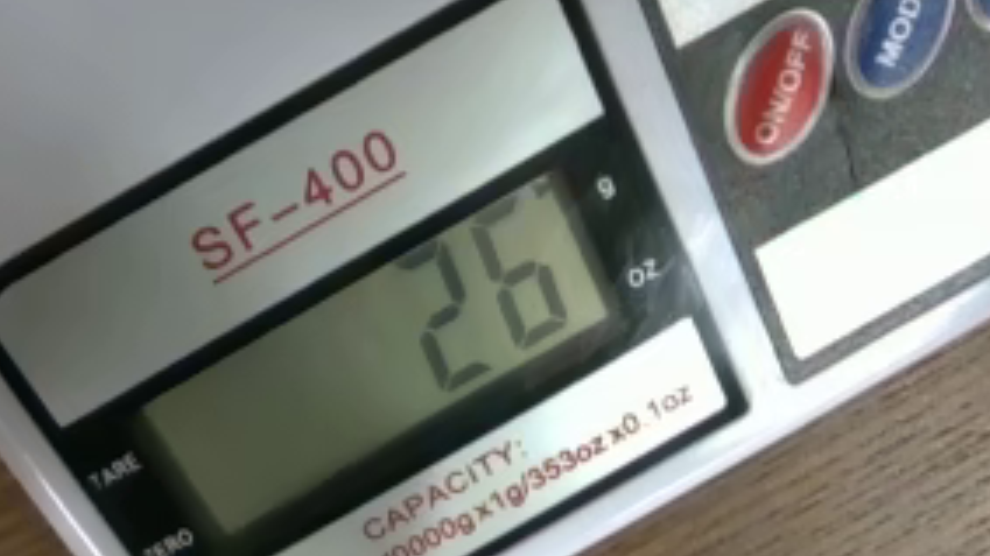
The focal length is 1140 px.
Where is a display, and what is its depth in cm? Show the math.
Position in the image: (484, 298)
Edges: (183, 470), (584, 242)
Apparent size = sqrt((584 - 183)**2 + (470 - 242)**2) = 461 px
Physical size ~ 4.9 cm
Depth = focal length * physical size / apparent size = 1140 * 4.9 / 461 = 12.1 cm
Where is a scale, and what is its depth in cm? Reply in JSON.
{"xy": [414, 155], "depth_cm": 11.4}
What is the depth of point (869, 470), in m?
0.15
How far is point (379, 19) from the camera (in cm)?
10.9
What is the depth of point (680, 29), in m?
0.11
